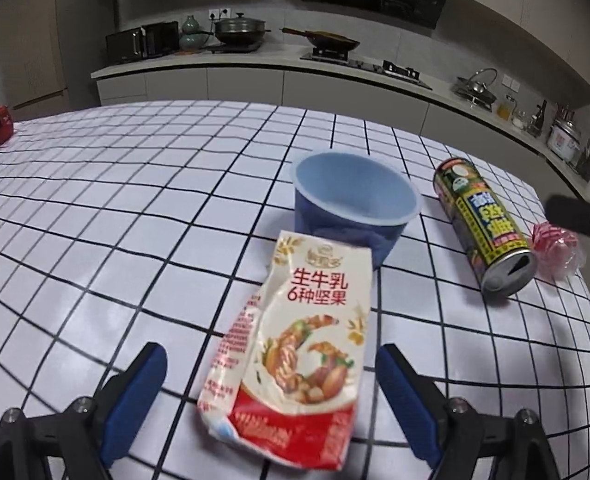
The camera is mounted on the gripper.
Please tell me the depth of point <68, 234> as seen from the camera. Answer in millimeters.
Depth: 179 millimeters.
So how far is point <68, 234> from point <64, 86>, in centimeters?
Somewhere around 190.2 centimeters.
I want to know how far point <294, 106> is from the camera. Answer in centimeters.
Its depth is about 141.1 centimeters.
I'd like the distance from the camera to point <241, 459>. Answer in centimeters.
That's 9.5 centimeters.
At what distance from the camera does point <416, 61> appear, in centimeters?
152.2 centimeters.
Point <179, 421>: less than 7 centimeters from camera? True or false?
false
